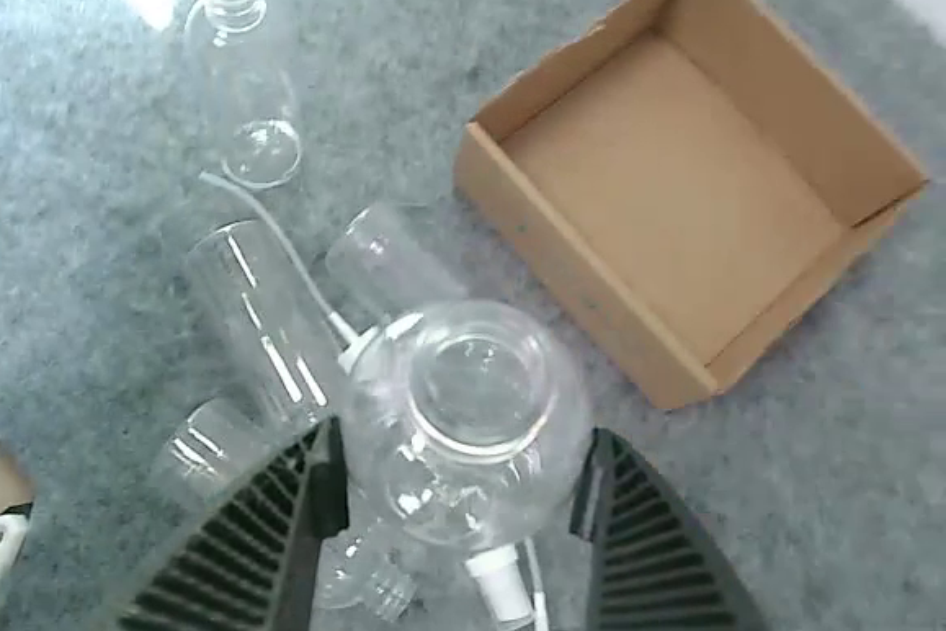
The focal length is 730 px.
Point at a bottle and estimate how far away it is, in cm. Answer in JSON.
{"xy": [232, 36], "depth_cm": 27.4}
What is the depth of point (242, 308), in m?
0.34
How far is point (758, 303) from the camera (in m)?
0.37
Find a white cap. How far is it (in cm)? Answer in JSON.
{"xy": [494, 568], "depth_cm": 30.4}
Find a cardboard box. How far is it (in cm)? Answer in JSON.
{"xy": [678, 170], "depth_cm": 38.5}
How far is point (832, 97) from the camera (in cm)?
35.0
